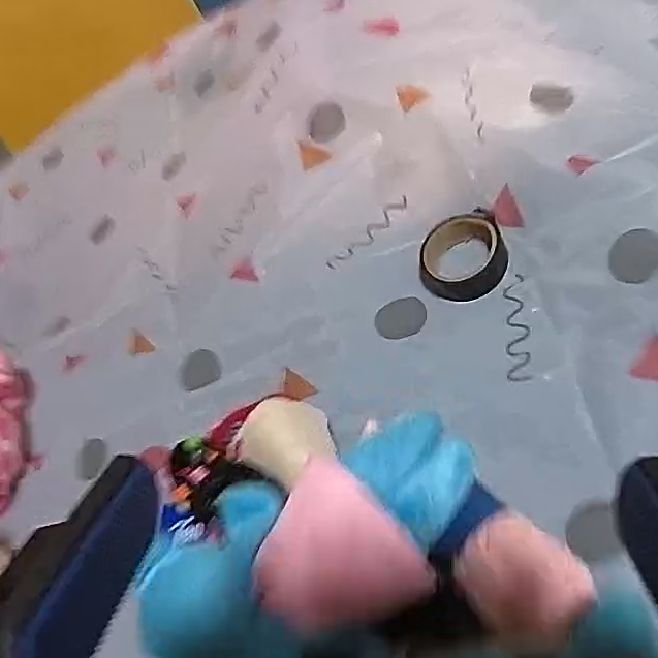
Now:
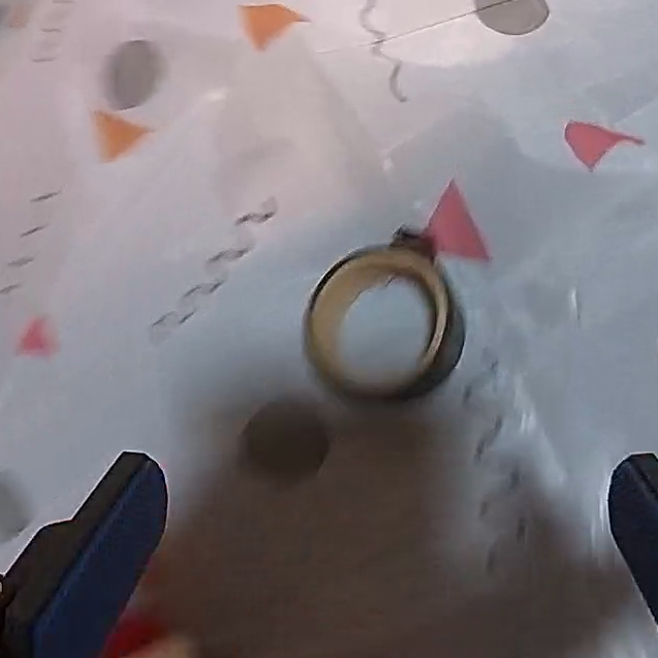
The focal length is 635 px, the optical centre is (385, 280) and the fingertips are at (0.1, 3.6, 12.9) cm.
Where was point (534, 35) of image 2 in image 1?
[564, 113]
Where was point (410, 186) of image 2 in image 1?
[484, 188]
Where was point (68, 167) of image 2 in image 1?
[276, 176]
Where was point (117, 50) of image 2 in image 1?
[315, 108]
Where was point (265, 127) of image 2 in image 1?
[404, 155]
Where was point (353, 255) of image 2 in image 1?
[450, 219]
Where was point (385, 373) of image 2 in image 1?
[462, 275]
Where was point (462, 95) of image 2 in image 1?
[516, 142]
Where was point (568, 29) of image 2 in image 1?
[585, 110]
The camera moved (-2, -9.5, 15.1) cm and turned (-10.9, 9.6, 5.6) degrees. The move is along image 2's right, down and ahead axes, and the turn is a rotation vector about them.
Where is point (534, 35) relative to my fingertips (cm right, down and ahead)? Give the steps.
In image 1: (564, 113)
Lens distortion: large, but it has little effect on this depth
Corrected for the turn = (564, 113) rotated by (10.9, -9.6, -5.6) degrees = (438, -30)
Disparity in x = 438 - 534 = -96 px
Pixels from centre = 438 - 385 = 53 px
Depth = (focal length · move right - pixels from centre · move ahead) / disparity = (635 · (-2) - 53 · 15.1) / (-96) = (-1270 - 800.3) / (-96) = -2070.3 / (-96) = 21.6 cm
Right of the camera ≈ 5.4 cm
Down from the camera ≈ -9.0 cm
Offset = (right, down, depth) - fingertips = (5.4, -9.0, 21.6) - (0.1, 3.6, 12.9) = (5.3, -12.6, 8.7) cm
Would the fingertips close on that exact spot? no
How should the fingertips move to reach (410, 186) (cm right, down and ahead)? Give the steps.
In image 1: (484, 188)
Lens distortion: small
Corrected for the turn = (484, 188) rotated by (10.9, -9.6, -5.6) degrees = (363, 57)
Disparity in y = 57 - 186 = -129 px
Pixels from centre = 57 - 280 = -223 px
Depth = (focal length · move down - pixels from centre · move ahead) / disparity = (635 · (-9.5) - (-223) · 15.1) / (-129) = (-6032.5 - (-3367.3)) / (-129) = -2665.2 / (-129) = 20.7 cm
Right of the camera = (x - centre x) · depth / focal length = (410 - 385) · 20.7 / 635 = 0.8 cm
Down from the camera = (y - centre y) · depth / focal length = (186 - 280) · 20.7 / 635 = -3.1 cm
Offset = (right, down, depth) - fingertips = (0.8, -3.1, 20.7) - (0.1, 3.6, 12.9) = (0.7, -6.7, 7.8) cm
Would the fingertips close on that exact spot? no
